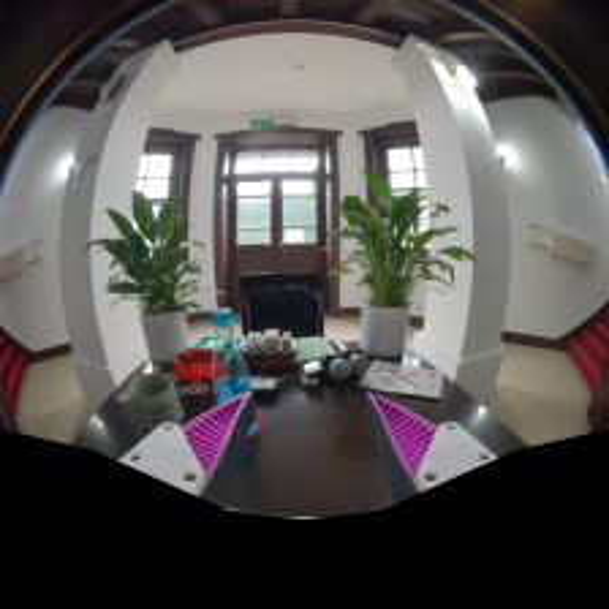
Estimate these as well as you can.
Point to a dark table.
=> <300, 449>
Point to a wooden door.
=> <281, 197>
